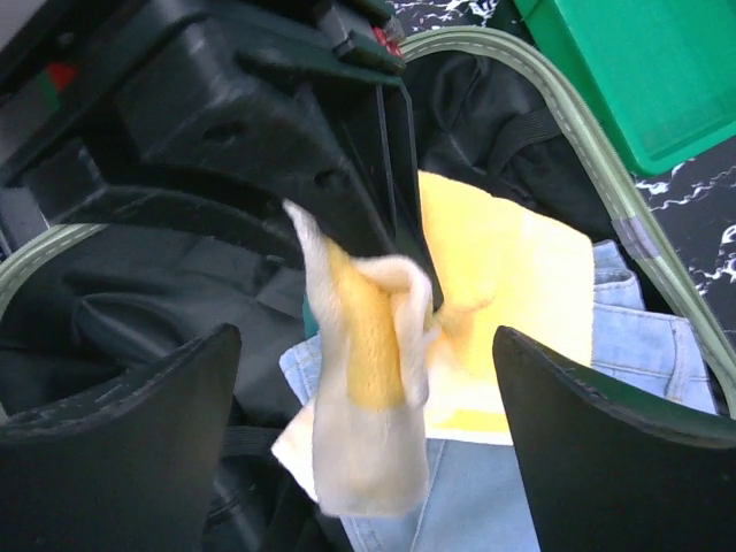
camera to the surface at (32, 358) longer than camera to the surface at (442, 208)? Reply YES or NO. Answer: YES
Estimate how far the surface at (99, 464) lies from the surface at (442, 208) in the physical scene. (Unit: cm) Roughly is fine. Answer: Somewhere around 14 centimeters.
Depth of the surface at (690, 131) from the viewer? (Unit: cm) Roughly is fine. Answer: The depth is 45 centimeters.
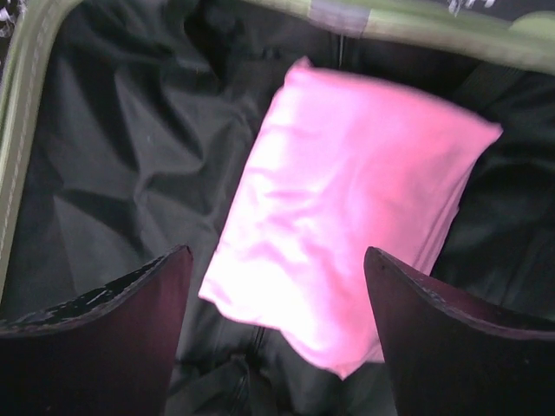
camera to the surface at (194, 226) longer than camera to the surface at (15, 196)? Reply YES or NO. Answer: YES
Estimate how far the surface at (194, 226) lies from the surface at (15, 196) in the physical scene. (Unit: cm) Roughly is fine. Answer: Somewhere around 13 centimeters.
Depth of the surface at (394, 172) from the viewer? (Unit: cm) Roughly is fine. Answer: The depth is 24 centimeters.
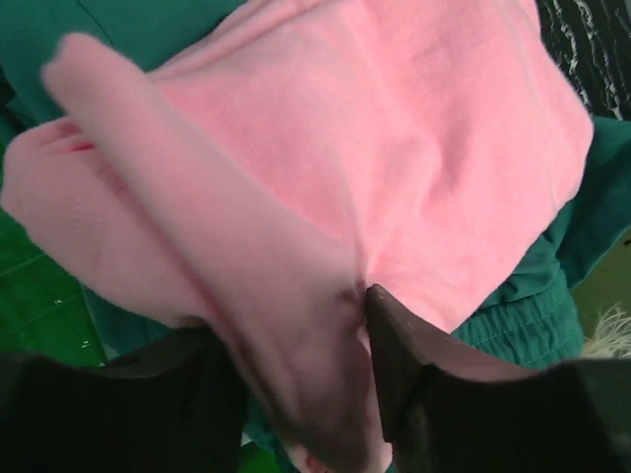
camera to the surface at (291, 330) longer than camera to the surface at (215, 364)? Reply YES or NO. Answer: YES
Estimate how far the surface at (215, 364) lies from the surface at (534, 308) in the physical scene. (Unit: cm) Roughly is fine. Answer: Somewhere around 18 centimeters.
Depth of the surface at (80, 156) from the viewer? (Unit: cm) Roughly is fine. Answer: The depth is 9 centimeters.
